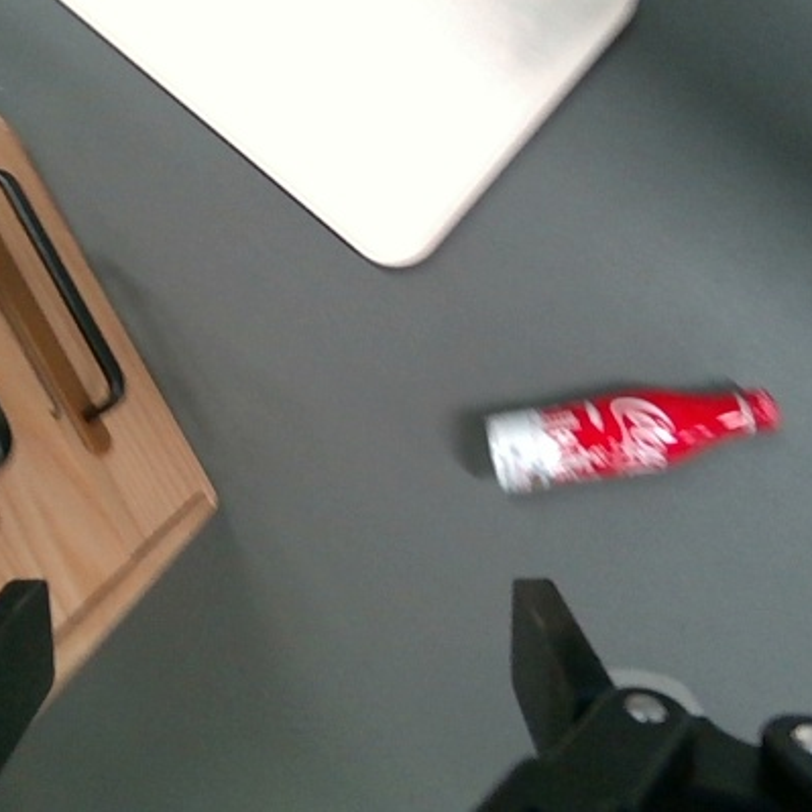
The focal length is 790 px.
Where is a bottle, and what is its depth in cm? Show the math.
Location: (631, 434)
Endpoints: (490, 457), (777, 410)
Span in the image = √((777 - 490)² + (457 - 410)²) = 291 px
Physical span ≈ 19.4 cm
Distance from the camera = focal length · physical span / span in the image = 790 · 19.4 / 291 = 52.7 cm
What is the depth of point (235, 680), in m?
0.611
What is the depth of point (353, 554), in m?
0.590
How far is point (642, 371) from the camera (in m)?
0.551
